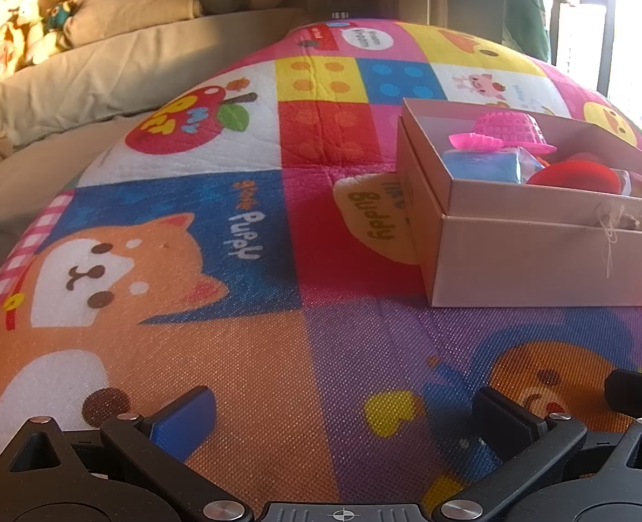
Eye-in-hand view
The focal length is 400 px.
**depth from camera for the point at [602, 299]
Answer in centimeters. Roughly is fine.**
18 cm

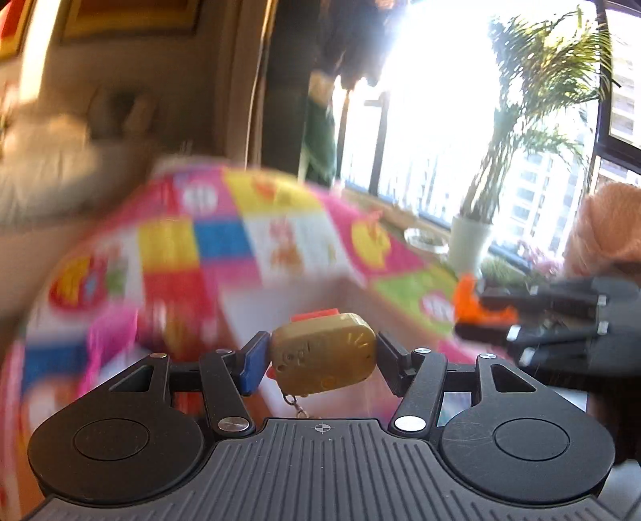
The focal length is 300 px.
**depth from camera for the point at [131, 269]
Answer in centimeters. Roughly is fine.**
37 cm

